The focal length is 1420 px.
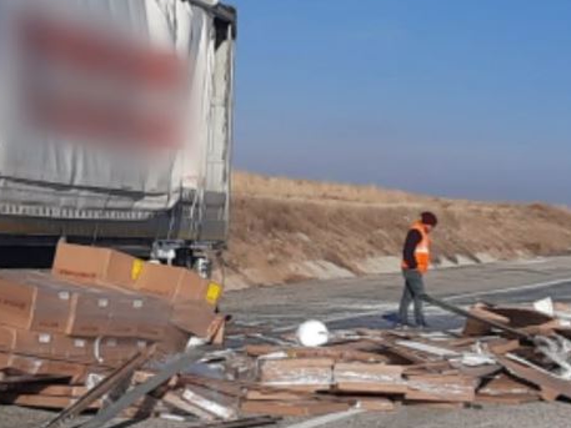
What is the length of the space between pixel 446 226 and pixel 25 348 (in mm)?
45875

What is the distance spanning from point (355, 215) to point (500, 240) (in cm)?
1143

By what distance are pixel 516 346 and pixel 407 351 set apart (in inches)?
49.2

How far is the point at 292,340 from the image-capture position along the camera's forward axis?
15.1m

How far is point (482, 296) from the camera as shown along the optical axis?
31189 millimetres

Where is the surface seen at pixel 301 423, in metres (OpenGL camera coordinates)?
(0.12, -1.58, -10.68)

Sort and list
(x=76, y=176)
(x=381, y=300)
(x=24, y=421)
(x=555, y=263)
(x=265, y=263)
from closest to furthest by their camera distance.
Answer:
1. (x=24, y=421)
2. (x=76, y=176)
3. (x=381, y=300)
4. (x=265, y=263)
5. (x=555, y=263)

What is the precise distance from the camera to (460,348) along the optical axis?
13.7 m

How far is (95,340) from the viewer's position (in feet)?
37.5

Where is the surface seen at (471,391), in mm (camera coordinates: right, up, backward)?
(1542, -1470, -11799)

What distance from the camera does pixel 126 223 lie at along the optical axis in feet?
48.4

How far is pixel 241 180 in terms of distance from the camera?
256 feet

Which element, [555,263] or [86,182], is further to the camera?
[555,263]

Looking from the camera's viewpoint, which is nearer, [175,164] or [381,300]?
[175,164]

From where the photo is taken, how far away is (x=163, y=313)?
12522 millimetres

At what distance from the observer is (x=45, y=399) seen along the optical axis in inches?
434

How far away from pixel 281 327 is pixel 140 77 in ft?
19.9

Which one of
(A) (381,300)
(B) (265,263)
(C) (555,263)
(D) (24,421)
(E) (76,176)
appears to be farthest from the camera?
(C) (555,263)

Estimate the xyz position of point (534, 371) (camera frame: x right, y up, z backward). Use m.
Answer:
(2.17, -1.37, -12.45)

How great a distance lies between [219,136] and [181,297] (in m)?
4.30

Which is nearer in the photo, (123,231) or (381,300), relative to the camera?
(123,231)

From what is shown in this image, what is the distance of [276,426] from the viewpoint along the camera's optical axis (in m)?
10.5

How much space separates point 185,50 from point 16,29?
410 centimetres
